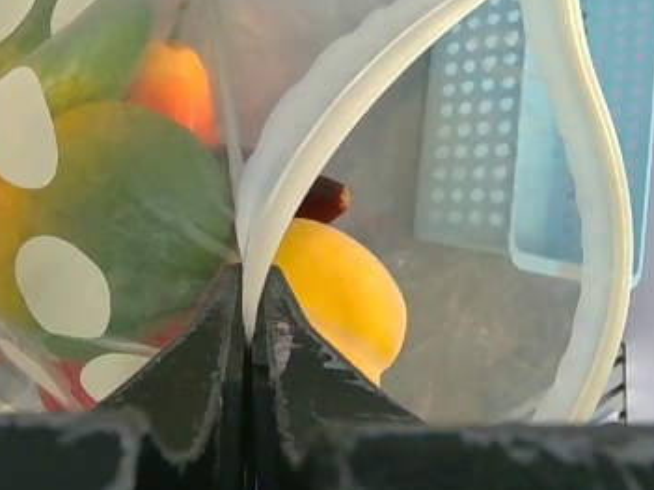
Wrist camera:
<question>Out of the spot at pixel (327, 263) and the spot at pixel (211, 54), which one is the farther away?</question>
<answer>The spot at pixel (327, 263).</answer>
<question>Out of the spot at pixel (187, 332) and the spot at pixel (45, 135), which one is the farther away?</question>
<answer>The spot at pixel (45, 135).</answer>
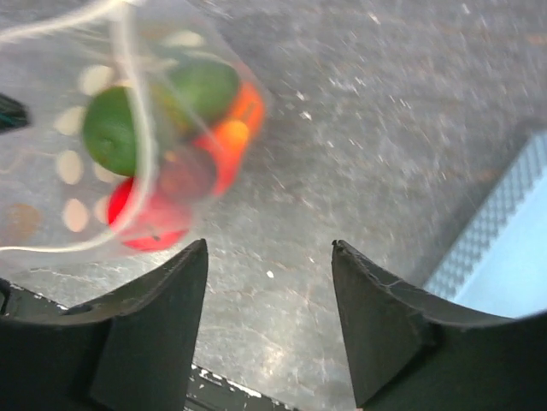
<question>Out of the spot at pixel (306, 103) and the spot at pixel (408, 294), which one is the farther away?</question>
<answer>The spot at pixel (306, 103).</answer>
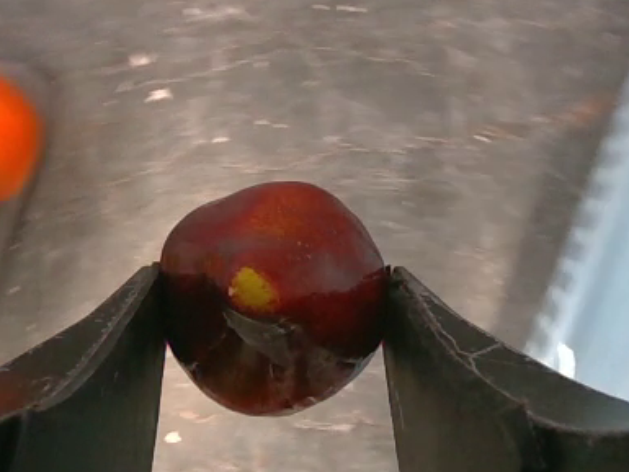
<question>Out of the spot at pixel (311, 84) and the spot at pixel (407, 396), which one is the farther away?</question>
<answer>The spot at pixel (311, 84).</answer>
